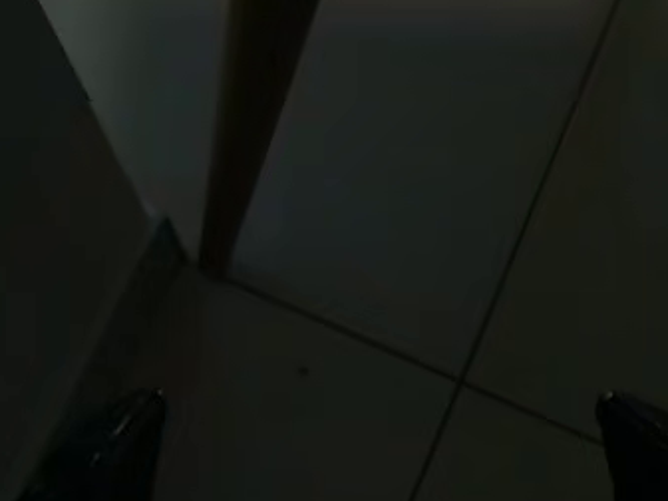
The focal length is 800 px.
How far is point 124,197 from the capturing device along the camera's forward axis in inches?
23.79

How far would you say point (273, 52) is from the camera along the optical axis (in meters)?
0.471

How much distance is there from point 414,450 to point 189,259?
0.274 metres

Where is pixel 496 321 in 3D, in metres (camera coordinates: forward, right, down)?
(0.735, 0.149, 0.066)

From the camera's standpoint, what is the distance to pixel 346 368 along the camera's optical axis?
2.374 ft

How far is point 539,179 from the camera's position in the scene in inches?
31.02

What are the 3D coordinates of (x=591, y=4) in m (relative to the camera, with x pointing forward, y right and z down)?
(0.862, 0.269, -0.254)

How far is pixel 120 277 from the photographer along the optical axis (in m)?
0.648

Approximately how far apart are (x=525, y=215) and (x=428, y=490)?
276 mm

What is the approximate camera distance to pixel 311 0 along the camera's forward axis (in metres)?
0.438

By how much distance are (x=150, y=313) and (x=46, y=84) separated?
1.050 ft

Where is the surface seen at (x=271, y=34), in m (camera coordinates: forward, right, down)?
(0.456, -0.035, -0.118)

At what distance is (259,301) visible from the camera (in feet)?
2.449

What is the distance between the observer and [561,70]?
0.835m

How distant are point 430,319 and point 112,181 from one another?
0.316 m

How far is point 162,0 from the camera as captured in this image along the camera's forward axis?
846 millimetres
